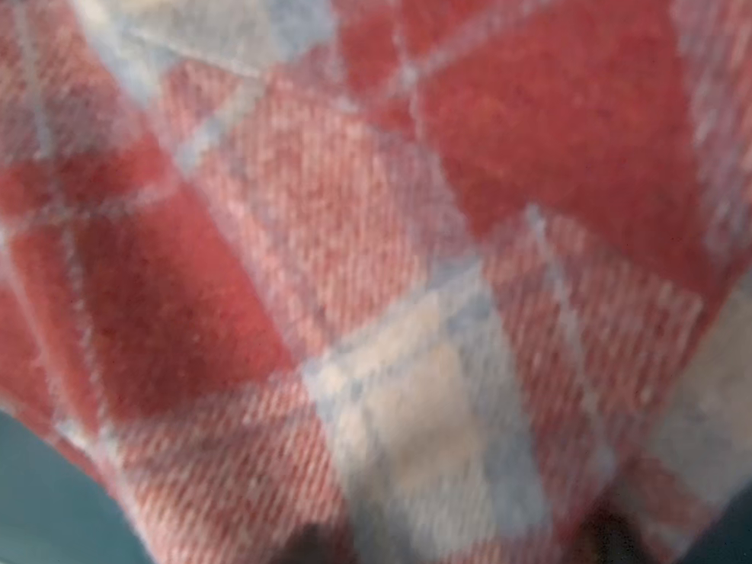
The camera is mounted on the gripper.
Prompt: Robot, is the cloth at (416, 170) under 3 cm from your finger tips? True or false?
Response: False.

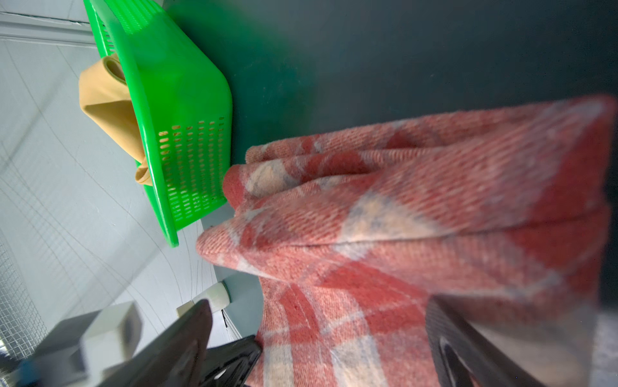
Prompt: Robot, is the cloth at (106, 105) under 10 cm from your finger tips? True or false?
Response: False.

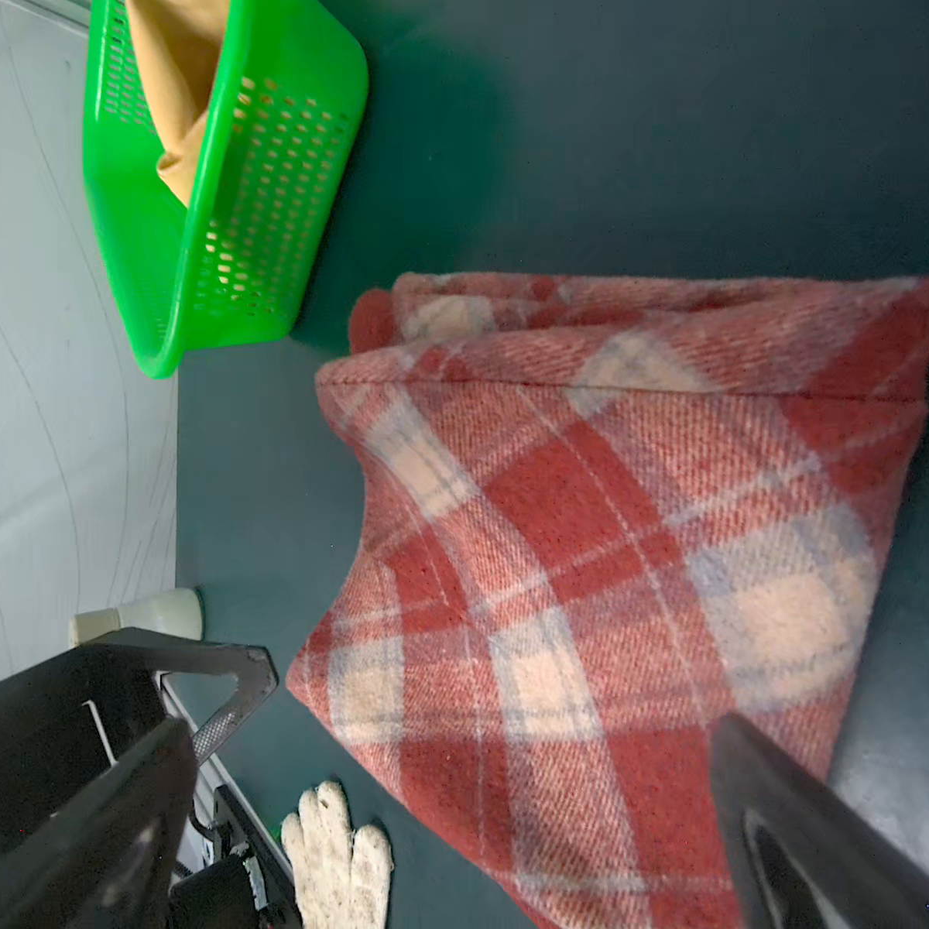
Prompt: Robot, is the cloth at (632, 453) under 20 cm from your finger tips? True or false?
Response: True.

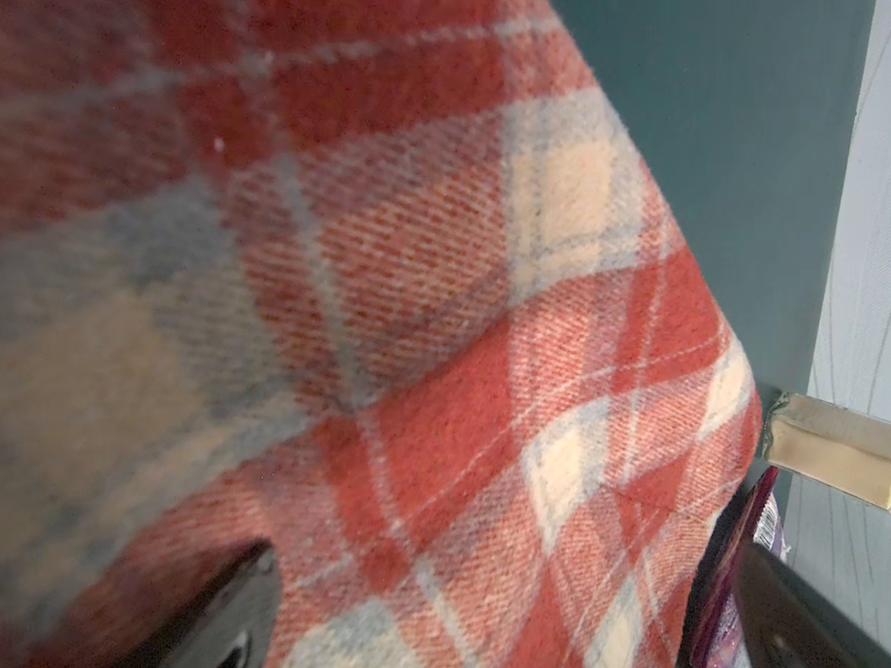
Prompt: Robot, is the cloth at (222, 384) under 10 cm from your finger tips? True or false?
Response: True.

